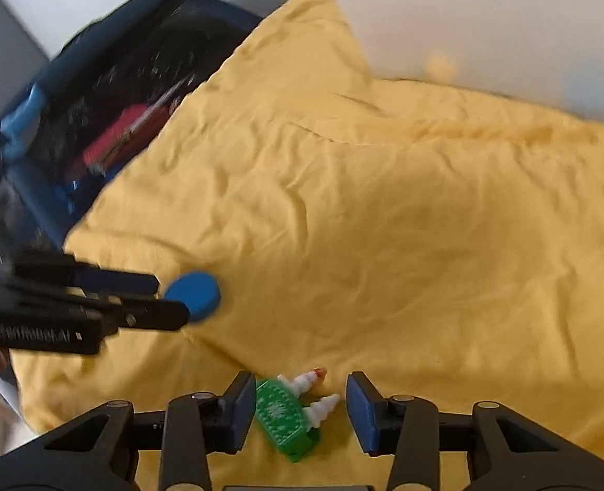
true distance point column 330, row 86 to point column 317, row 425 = 301 millimeters
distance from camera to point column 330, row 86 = 352 millimeters
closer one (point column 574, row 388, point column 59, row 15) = Point column 574, row 388
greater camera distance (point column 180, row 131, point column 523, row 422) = Point column 180, row 131
